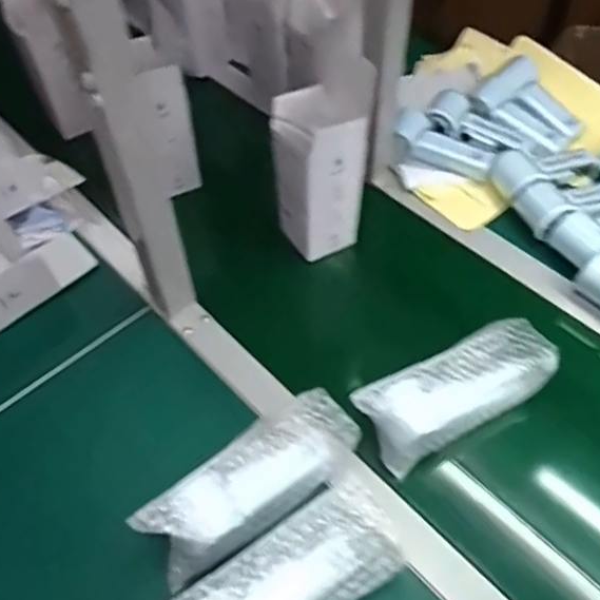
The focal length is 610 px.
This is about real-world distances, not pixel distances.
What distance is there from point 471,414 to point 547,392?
0.211 m

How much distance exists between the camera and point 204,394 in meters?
0.712

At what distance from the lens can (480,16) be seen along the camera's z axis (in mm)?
2144

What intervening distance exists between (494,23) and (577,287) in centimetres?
177.2

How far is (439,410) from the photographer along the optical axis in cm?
59.8

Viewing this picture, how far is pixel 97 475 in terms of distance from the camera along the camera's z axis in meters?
0.671

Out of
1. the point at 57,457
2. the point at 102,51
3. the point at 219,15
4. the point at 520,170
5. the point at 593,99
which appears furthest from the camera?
the point at 219,15

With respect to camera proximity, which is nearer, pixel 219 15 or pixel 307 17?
pixel 307 17

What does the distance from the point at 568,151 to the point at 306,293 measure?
0.444 meters

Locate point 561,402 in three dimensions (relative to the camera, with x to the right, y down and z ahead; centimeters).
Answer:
(32.5, 12.7, 76.0)

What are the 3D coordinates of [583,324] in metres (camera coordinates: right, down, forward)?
(0.332, 0.028, 0.715)

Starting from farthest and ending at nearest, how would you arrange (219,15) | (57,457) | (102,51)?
(219,15) > (57,457) > (102,51)

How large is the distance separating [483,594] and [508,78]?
0.674m

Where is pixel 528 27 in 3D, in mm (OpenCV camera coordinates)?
(795, -945, 2115)

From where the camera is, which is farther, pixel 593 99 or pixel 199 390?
pixel 593 99

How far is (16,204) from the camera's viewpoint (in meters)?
0.799

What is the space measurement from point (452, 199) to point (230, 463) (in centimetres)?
47.0

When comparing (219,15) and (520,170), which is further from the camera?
(219,15)

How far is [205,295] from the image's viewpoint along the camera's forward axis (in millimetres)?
1028

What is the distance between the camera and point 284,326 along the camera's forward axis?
1030mm

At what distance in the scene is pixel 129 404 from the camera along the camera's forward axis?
0.693m

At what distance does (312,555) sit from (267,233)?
0.586 meters

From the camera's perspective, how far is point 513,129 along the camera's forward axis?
0.839 metres
